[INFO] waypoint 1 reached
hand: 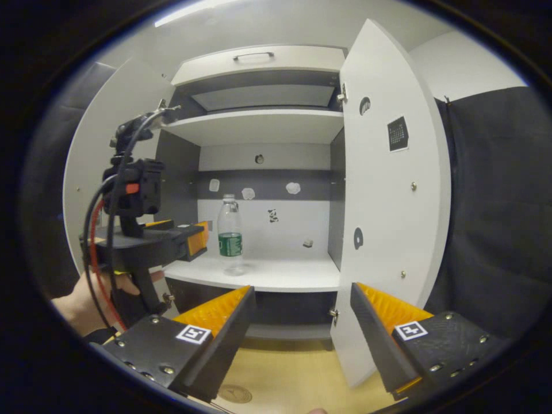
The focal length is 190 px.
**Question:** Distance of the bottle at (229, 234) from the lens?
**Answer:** Maybe 17.5 in.

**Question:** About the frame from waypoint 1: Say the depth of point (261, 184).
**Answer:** Maybe 25.1 in.

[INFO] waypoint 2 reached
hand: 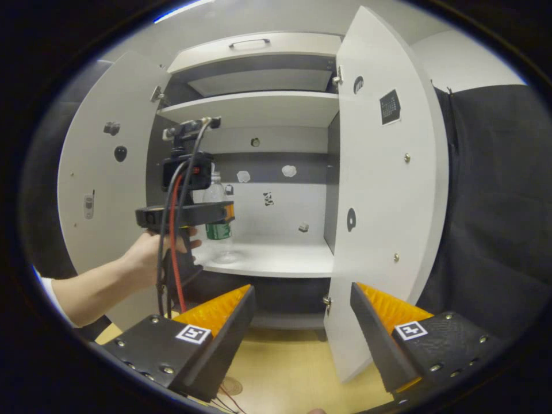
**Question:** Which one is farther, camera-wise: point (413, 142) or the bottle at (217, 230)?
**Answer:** The bottle at (217, 230), it's more distant.

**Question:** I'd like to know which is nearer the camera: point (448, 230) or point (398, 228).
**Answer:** Point (398, 228), it seems.

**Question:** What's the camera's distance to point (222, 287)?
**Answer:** It's roughly 23.6 in from the lens.

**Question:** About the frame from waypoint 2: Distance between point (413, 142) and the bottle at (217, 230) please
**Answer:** roughly 15.3 in

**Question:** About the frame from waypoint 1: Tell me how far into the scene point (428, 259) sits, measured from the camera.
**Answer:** The camera is 4.3 in from point (428, 259).

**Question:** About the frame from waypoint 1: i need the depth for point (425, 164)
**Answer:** It's 4.6 in away.

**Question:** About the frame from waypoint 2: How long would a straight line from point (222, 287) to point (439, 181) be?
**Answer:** ~27.5 in

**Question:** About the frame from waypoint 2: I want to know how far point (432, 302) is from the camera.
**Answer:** Point (432, 302) sits about 25.9 in away.

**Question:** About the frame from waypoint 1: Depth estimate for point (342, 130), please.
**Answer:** It's about 17.3 in away.

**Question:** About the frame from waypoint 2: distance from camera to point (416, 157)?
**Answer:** 4.4 in from the camera.

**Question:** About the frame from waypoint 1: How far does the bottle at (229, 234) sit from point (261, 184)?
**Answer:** My estimate is 10.3 in.

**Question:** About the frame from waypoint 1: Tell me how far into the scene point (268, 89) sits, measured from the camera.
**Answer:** Its depth is about 19.0 in.

